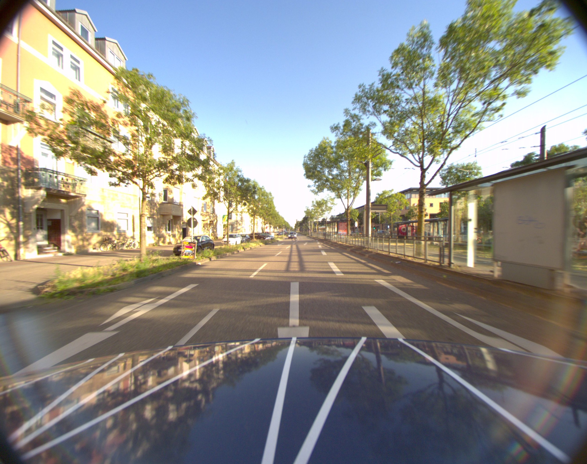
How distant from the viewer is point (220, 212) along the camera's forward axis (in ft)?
141

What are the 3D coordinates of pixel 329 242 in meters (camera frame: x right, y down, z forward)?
(4.29, 0.96, 25.56)

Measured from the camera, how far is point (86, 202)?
15.1 metres

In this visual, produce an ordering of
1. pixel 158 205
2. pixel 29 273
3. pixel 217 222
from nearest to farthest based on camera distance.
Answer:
pixel 29 273 → pixel 158 205 → pixel 217 222

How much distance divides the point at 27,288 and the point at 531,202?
536 inches

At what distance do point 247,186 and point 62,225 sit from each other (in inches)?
522

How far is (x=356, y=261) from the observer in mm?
10668

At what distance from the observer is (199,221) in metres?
33.2

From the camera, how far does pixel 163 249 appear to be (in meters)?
20.4

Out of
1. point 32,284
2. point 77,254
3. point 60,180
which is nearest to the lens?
point 32,284

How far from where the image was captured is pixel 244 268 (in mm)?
9601

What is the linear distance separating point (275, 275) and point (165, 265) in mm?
5825

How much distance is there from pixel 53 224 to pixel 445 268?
2224 centimetres

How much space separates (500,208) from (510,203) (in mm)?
224

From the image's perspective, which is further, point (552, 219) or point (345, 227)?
point (345, 227)

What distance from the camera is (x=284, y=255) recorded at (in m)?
13.9

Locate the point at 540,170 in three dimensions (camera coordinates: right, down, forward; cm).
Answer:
(478, -124, 400)

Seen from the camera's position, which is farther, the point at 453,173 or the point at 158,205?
the point at 158,205

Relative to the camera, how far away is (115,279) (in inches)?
279

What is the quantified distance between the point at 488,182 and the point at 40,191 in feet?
66.5

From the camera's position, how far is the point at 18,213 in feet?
37.3

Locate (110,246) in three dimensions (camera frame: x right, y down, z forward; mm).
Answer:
(-14739, 942, 16474)
